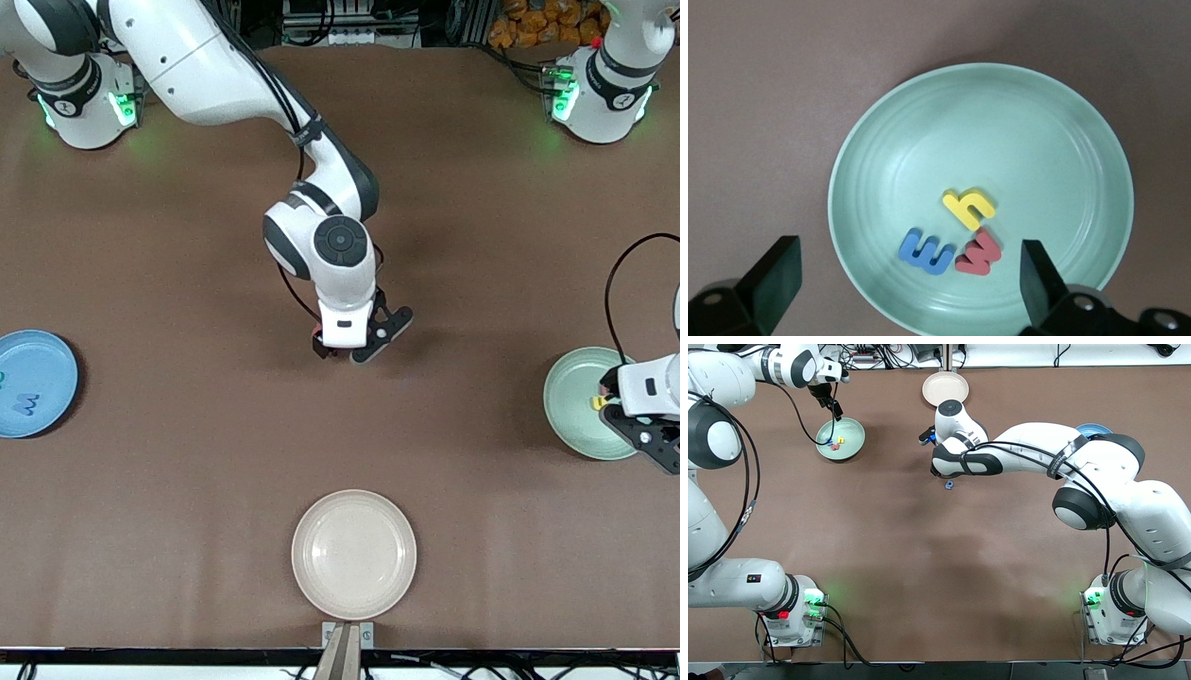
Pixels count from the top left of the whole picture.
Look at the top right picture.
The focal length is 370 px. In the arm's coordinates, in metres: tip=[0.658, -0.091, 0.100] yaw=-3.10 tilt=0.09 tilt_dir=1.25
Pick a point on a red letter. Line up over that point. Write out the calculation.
Red letter: at (978, 253)
Spot straight below the gripper: (925, 180)
Gap right in the image ≈ 0.037 m
Gap up in the image ≈ -0.055 m
Image right, in the arm's axes = (cos(yaw), sin(yaw)) = (cos(-3.10), sin(-3.10)) = (-0.999, -0.042)
Image up, in the arm's axes = (-sin(yaw), cos(yaw)) = (0.042, -0.999)
Move = gap right × image right + gap up × image up = 0.037 × (-0.999, -0.042) + (-0.055) × (0.042, -0.999) = (-0.039, 0.053) m
Goal = tip + move = (0.658, -0.091) + (-0.039, 0.053) = (0.619, -0.038) m
Length of the move = √((-0.039)² + 0.053²) = 0.066 m
Lined up to begin with (within 0.02 m)? 0.066 ≥ 0.02, so no
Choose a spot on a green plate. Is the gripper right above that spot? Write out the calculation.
Green plate: at (1011, 121)
Spot straight below the gripper: (925, 180)
Gap right in the image ≈ 0.059 m
Gap up in the image ≈ 0.042 m
Image right, in the arm's axes = (cos(yaw), sin(yaw)) = (cos(-3.10), sin(-3.10)) = (-0.999, -0.042)
Image up, in the arm's axes = (-sin(yaw), cos(yaw)) = (0.042, -0.999)
Move = gap right × image right + gap up × image up = 0.059 × (-0.999, -0.042) + 0.042 × (0.042, -0.999) = (-0.057, -0.044) m
Goal = tip + move = (0.658, -0.091) + (-0.057, -0.044) = (0.601, -0.135) m
Length of the move = √((-0.057)² + (-0.044)²) = 0.072 m
Lined up (within 0.02 m)? 0.072 ≥ 0.02, so no
